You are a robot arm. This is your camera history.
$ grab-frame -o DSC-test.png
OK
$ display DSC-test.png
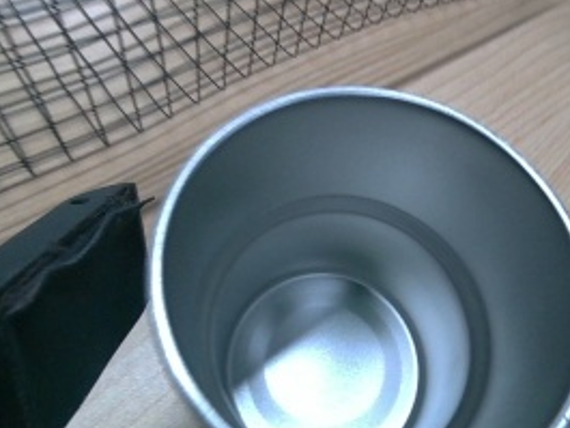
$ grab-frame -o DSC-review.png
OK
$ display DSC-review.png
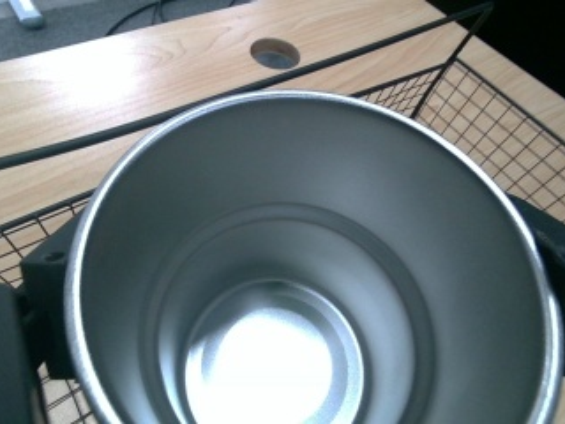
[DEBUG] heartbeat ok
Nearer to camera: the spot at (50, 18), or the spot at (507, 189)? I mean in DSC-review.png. The spot at (507, 189)
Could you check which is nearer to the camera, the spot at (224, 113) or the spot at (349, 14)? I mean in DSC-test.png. The spot at (224, 113)
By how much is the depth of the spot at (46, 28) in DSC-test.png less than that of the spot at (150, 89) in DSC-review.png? 90 millimetres
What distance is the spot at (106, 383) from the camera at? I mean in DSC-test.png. 149 millimetres
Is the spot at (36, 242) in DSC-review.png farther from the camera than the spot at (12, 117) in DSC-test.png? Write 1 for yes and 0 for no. 1
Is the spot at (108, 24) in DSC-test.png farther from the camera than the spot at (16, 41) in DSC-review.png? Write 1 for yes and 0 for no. 0
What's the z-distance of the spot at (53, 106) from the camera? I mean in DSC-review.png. 289 millimetres
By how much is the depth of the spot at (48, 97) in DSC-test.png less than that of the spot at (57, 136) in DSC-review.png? 72 millimetres
